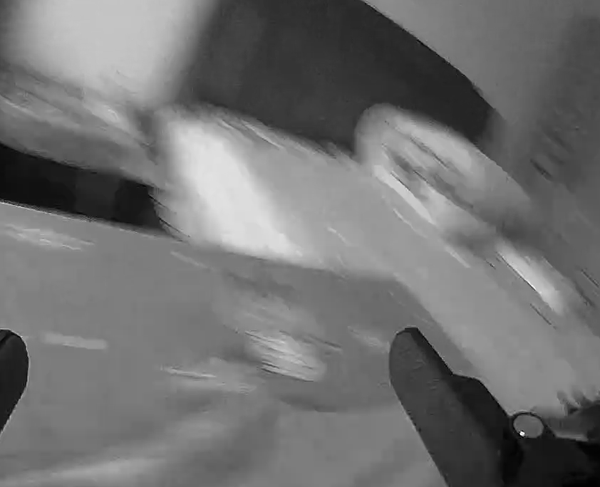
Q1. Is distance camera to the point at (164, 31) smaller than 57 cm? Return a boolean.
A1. False

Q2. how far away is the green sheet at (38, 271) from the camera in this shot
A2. Roughly 30.6 cm

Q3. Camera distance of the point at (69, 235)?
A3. Roughly 36.2 cm

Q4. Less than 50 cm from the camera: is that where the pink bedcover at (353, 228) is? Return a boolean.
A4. False

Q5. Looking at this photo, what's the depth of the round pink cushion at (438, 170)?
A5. Roughly 152.4 cm

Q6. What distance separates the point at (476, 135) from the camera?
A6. Roughly 208.5 cm

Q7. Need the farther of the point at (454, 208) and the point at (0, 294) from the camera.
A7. The point at (454, 208)

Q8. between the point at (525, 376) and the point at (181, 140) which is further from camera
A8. The point at (181, 140)

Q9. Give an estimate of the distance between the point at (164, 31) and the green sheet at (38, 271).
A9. Roughly 124.8 cm

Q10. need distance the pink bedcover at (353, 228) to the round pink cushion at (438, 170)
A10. Roughly 67.2 cm

